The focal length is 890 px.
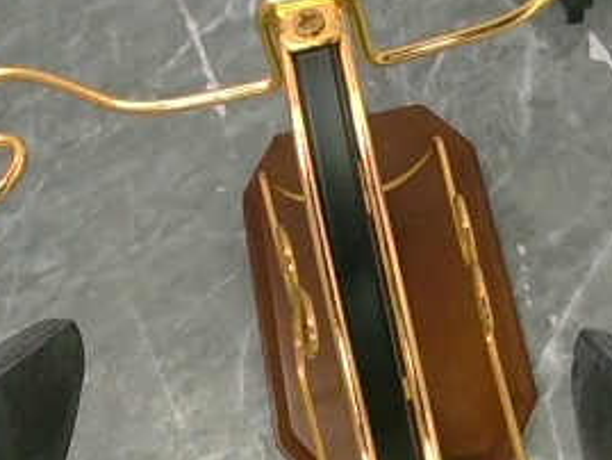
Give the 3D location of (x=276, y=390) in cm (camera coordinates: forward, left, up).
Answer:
(47.3, 1.5, -8.5)

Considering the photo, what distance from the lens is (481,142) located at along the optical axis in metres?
0.519

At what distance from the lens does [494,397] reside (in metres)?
0.451

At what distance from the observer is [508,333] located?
1.526 feet

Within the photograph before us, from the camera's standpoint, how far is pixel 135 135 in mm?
563

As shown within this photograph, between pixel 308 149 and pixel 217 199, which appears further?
pixel 217 199

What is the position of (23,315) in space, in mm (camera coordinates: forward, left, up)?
(531, 167, -50)

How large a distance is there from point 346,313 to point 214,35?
0.405 meters

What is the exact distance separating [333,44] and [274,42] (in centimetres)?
1.9

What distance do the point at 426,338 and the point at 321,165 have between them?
0.275m

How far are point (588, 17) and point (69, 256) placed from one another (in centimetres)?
34.6

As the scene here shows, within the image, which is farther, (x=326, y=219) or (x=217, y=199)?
(x=217, y=199)

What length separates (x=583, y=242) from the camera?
48.6 cm

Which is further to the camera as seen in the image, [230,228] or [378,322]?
[230,228]

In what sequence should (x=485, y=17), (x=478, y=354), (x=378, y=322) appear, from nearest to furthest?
(x=378, y=322) → (x=478, y=354) → (x=485, y=17)

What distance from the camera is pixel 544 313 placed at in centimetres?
47.6

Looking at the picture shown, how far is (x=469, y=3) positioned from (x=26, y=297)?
1.068ft

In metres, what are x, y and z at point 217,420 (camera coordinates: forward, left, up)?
(0.487, 0.048, -0.103)

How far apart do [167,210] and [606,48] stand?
28.0 centimetres

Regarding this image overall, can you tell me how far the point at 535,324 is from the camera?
1.556ft

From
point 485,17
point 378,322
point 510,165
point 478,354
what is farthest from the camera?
point 485,17

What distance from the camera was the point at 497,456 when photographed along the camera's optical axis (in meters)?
0.442

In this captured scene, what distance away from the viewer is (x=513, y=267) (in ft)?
1.603
